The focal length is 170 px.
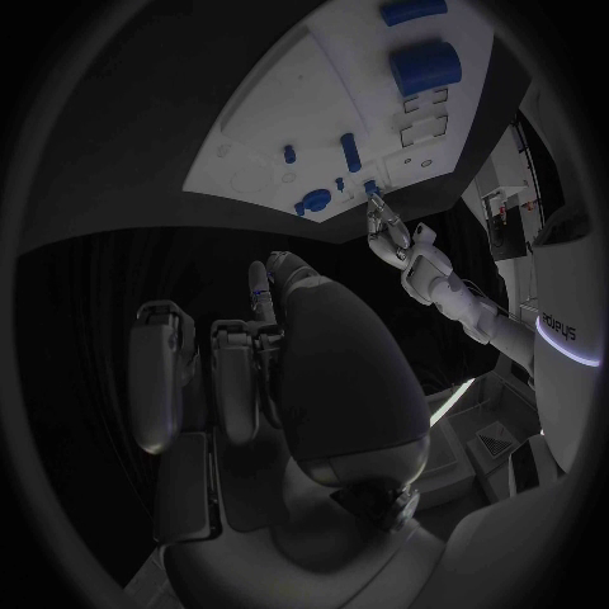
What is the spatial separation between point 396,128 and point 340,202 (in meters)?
0.23

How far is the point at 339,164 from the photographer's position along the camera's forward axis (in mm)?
239

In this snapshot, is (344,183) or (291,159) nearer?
(291,159)

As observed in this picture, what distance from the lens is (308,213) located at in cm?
42.1

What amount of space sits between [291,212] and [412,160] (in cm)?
27.7

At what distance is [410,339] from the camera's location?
1.02 m

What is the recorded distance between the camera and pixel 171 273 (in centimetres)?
63.1

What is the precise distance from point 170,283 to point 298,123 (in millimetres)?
763

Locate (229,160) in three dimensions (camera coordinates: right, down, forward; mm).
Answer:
(-91, -148, 178)

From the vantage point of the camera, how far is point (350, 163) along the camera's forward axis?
167mm

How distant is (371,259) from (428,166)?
83.5cm

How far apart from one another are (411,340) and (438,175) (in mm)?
974

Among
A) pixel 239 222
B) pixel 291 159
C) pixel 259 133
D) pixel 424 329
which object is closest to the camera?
pixel 259 133

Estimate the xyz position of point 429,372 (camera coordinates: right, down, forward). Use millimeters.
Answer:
(957, 404, 1006)

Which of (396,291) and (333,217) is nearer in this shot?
(333,217)

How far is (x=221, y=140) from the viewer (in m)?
0.14

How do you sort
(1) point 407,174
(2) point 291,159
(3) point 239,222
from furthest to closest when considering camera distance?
(3) point 239,222, (1) point 407,174, (2) point 291,159

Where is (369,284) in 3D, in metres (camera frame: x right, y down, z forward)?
(0.457, -0.101, 1.055)

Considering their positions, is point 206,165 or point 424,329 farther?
point 424,329

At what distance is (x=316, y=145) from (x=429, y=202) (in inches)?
20.59

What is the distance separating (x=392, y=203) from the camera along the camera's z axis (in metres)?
0.44

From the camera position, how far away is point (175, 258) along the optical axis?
0.63m

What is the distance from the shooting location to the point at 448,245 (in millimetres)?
950
